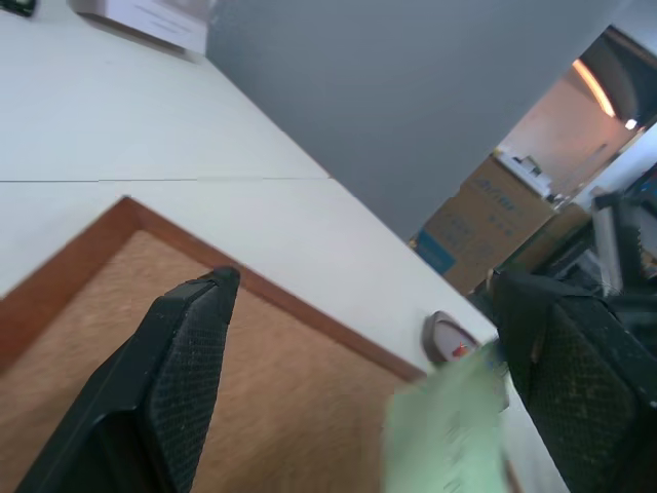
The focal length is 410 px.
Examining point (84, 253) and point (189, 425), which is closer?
point (189, 425)

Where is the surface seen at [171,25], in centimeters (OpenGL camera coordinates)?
(-22.3, 31.7, -55.9)

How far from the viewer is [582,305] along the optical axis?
7.2 centimetres

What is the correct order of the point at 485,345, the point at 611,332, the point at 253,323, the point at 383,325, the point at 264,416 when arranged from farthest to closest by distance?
the point at 383,325 > the point at 253,323 > the point at 264,416 > the point at 485,345 > the point at 611,332

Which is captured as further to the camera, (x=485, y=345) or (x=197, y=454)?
(x=485, y=345)

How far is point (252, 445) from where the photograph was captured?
163 mm

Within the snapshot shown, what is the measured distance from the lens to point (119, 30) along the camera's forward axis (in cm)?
50.2

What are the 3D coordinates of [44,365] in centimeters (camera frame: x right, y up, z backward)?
(-9.7, -3.9, -13.5)

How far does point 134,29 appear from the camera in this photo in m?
0.51

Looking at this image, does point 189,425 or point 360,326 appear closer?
point 189,425

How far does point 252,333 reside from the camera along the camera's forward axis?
21.3cm

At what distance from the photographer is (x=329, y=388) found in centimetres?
21.8

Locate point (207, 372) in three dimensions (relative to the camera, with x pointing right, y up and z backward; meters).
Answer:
(-0.025, -0.025, -0.083)

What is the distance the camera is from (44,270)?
0.527 feet

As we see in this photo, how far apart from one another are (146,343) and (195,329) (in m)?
0.01

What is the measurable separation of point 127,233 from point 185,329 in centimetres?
16.2

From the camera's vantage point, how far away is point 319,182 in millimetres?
549

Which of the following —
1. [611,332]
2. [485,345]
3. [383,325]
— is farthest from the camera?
[383,325]

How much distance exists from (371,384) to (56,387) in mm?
167

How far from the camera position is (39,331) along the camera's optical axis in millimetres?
143

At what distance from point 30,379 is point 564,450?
0.15 metres

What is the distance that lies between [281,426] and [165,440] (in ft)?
0.42
